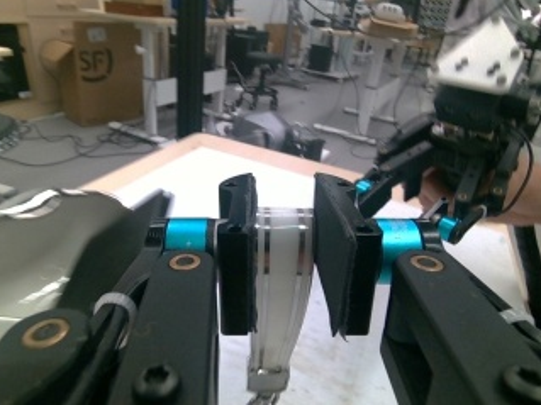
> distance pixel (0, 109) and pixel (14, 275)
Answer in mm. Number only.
2577
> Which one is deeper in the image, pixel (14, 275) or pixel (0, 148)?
pixel (0, 148)
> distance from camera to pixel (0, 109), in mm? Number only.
2244
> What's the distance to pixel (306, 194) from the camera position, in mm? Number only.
562
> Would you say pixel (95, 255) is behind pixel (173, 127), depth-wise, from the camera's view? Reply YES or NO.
NO
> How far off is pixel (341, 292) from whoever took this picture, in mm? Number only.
84
